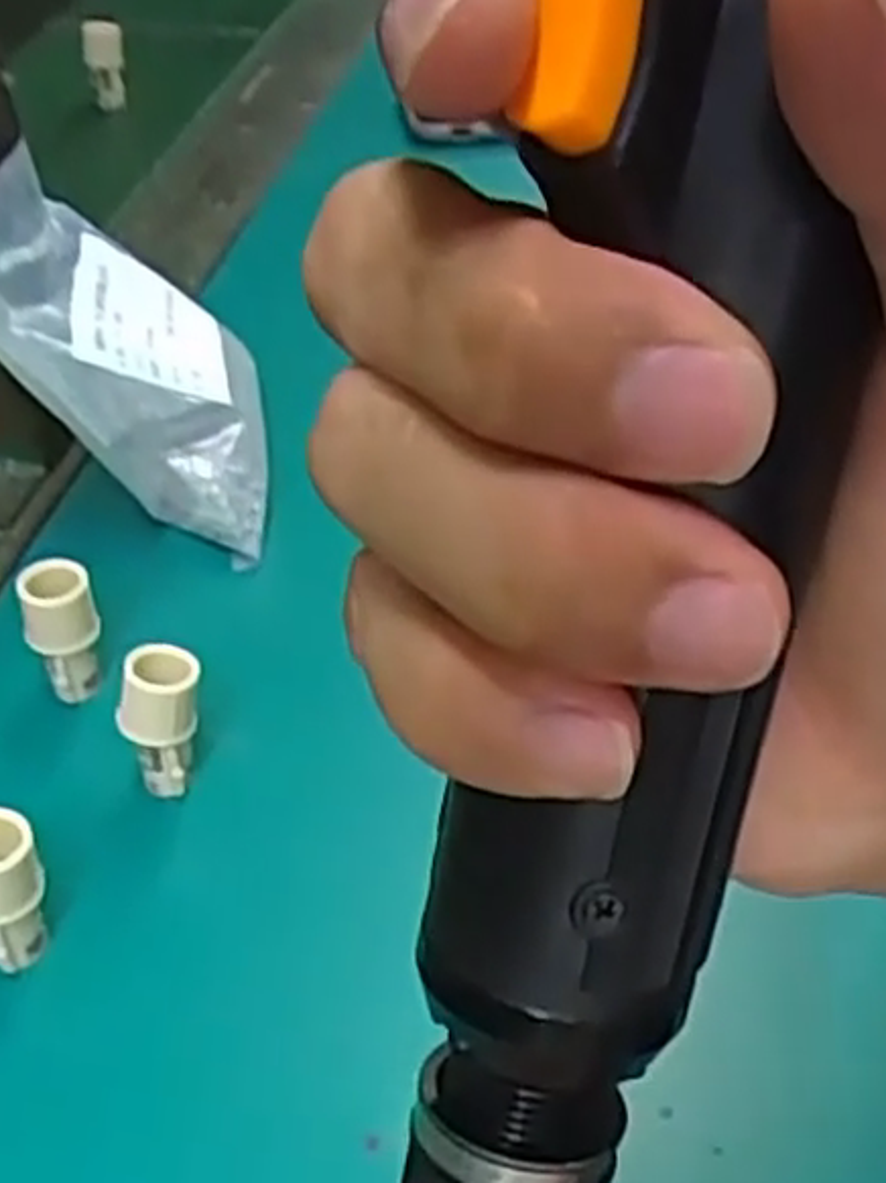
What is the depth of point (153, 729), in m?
0.361
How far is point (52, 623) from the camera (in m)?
0.386
